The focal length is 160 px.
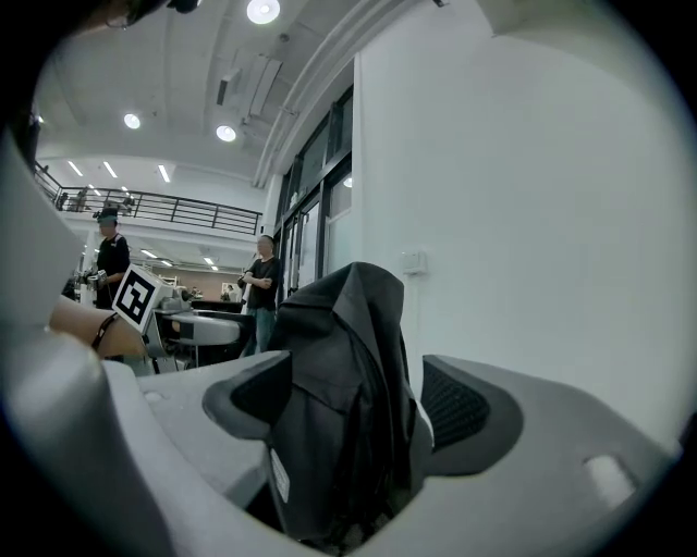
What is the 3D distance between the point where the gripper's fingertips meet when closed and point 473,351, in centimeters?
52.1

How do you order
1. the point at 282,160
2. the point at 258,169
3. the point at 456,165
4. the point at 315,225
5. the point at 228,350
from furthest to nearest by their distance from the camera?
the point at 258,169
the point at 282,160
the point at 315,225
the point at 456,165
the point at 228,350

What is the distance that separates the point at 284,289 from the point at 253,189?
4281 mm

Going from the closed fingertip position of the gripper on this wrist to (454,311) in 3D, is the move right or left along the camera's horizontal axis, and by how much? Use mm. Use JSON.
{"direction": "right", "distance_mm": 349}

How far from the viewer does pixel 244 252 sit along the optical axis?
5.048 meters

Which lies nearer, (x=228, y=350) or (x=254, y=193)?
(x=228, y=350)

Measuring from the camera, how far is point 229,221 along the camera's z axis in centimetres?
431.3

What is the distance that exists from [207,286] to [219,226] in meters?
3.301

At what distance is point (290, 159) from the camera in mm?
3743

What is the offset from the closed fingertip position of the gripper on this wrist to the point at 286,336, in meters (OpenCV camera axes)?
(-0.073, 0.026, 0.089)

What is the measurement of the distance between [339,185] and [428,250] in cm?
173.1

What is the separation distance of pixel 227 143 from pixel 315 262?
5603 mm

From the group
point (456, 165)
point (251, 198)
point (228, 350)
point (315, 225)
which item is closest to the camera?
point (228, 350)

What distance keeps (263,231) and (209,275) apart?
4384mm

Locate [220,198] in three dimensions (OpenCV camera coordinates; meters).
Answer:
(-4.034, -2.383, 4.092)

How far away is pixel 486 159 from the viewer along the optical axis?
0.395 metres

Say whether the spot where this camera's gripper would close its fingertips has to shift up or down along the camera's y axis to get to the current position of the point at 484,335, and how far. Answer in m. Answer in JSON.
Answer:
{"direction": "down", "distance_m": 0.128}

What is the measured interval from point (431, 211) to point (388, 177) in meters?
0.339

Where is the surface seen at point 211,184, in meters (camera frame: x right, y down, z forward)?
(-4.360, -2.861, 3.905)

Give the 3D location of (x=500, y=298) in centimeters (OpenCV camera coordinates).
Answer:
(42.9, 6.8, 37.1)

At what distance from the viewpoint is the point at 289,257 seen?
9.046 ft

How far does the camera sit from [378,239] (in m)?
0.784

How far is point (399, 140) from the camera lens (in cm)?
70.8

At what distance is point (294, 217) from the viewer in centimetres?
280.0

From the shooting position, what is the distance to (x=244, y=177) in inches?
174.58

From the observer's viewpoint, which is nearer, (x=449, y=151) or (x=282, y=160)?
(x=449, y=151)
